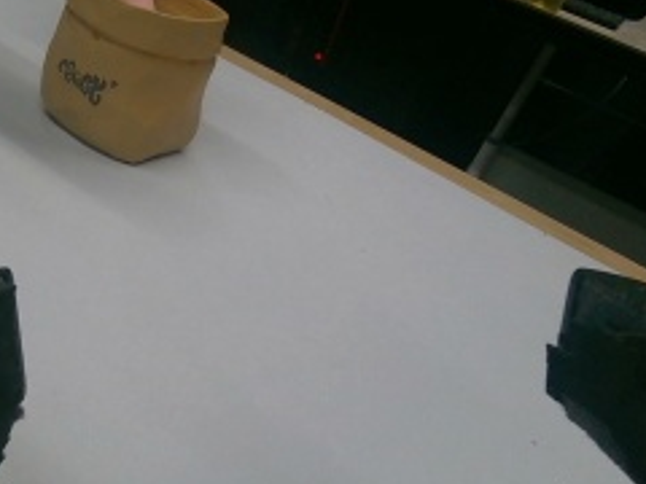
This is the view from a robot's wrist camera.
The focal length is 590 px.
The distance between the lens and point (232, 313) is 22 cm.
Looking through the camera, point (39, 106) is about 30 cm away.
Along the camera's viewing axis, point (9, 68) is 33 cm out.
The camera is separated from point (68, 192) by 25 cm.
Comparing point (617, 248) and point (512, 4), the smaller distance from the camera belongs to point (512, 4).
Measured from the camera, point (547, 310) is 32 cm away.
